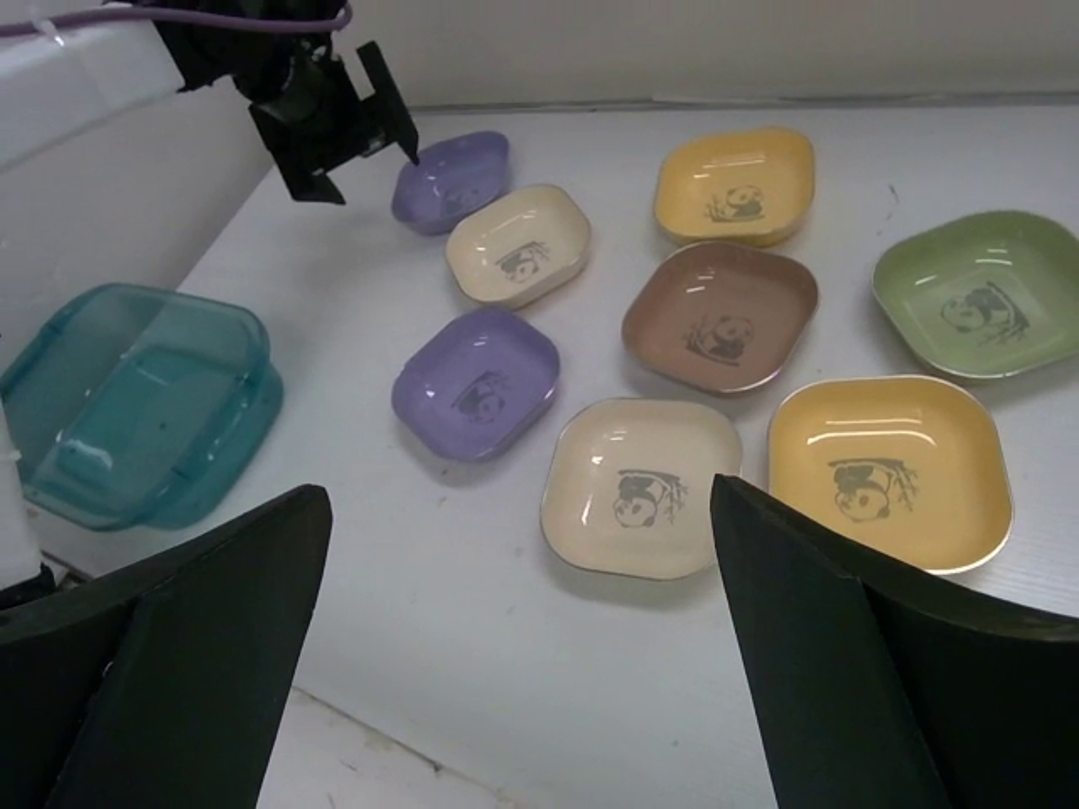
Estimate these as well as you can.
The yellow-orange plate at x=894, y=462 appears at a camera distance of 46.8 centimetres.
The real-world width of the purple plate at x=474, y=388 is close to 14.3 centimetres.
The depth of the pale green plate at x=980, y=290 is 51.4 centimetres.
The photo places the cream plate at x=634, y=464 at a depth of 53.2 centimetres.
